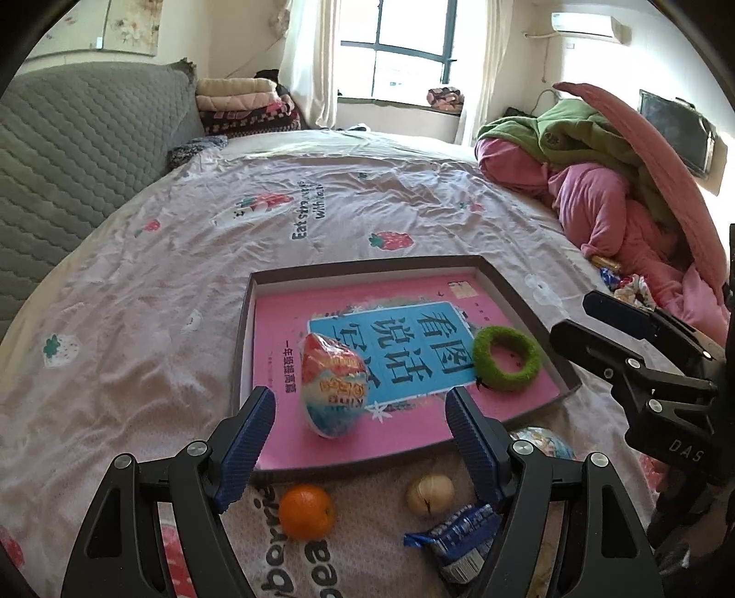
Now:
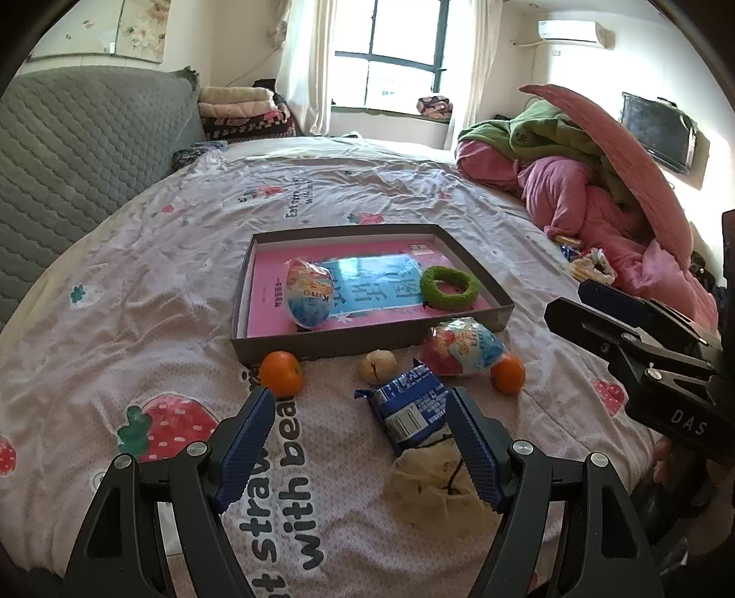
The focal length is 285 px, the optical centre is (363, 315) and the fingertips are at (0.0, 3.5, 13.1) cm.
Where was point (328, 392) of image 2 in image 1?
[367, 527]
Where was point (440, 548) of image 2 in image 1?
out of view
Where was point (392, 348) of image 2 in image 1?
[443, 457]
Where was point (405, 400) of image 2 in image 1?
[466, 547]
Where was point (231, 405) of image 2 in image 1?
[248, 547]
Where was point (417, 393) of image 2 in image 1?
[481, 538]
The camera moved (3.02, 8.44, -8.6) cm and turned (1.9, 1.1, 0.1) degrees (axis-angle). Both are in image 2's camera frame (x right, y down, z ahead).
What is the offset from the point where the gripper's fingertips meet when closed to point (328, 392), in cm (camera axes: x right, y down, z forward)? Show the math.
In image 1: (367, 527)
Lens distortion: too large to triangulate
Depth by eye ≈ 23.6 cm
Right of the camera ≈ -3.0 cm
Down from the camera ≈ 6.6 cm
From the fingertips = (right, down, depth) - fingertips = (-3.0, 6.6, 23.6) - (0.0, 3.5, 13.1) = (-3.0, 3.1, 10.5) cm
Between the fingers? no
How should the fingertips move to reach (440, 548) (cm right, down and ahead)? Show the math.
In image 1: out of view, so can't triangulate
Depth by eye ≈ 13.7 cm
Right of the camera ≈ 5.2 cm
Down from the camera ≈ 15.5 cm
From the fingertips = (right, down, depth) - fingertips = (5.2, 15.5, 13.7) - (0.0, 3.5, 13.1) = (5.2, 12.0, 0.6) cm
Between the fingers? no
